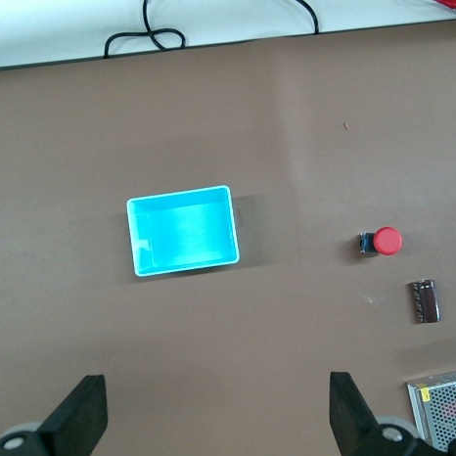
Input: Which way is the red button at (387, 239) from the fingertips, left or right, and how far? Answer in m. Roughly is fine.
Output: Right 0.20m
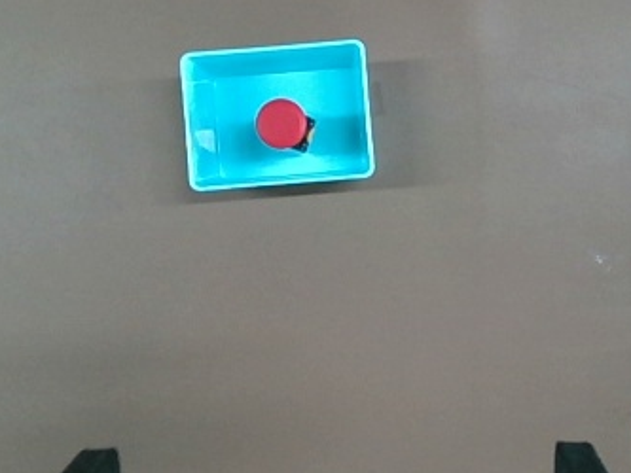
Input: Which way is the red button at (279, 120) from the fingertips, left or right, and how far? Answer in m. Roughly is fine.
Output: Left 0.07m
